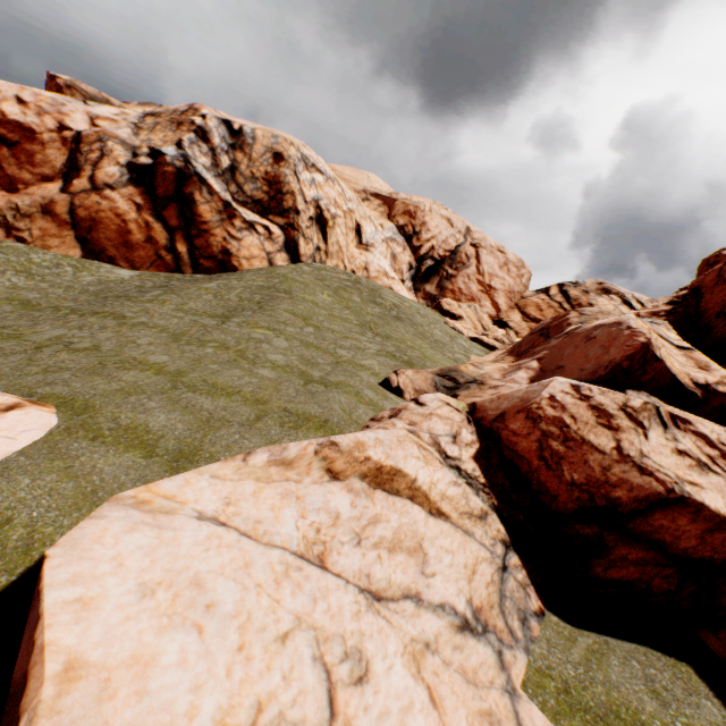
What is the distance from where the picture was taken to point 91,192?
84.0 ft

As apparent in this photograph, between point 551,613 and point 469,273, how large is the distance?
53.4 meters

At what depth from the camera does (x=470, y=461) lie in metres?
9.65

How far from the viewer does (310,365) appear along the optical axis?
1480 centimetres

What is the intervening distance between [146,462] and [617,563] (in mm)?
10658

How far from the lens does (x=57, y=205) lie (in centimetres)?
2506

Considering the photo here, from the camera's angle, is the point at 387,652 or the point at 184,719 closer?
the point at 184,719

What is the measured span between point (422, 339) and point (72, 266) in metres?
24.2

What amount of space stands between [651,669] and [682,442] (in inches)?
199

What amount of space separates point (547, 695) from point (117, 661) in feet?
21.5

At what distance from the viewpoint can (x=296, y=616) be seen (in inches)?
201

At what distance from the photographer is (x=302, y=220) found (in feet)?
107

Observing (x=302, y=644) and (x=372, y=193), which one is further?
(x=372, y=193)

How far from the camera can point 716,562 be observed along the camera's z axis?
743 cm

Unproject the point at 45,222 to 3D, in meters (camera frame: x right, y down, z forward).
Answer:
(-21.73, -9.60, 24.88)

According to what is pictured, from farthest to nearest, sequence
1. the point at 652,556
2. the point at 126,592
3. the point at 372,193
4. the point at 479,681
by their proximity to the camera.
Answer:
the point at 372,193
the point at 652,556
the point at 479,681
the point at 126,592

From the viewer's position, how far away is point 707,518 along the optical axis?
24.6 ft

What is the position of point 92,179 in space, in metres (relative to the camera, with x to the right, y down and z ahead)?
(-19.11, -12.94, 25.64)

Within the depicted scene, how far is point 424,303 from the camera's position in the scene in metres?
55.0

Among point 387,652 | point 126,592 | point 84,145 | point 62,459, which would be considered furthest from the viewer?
point 84,145

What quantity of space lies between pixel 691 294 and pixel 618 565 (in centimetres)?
3333

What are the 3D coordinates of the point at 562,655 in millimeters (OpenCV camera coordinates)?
(3745, 5495, 6828)

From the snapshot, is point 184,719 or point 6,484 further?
point 6,484
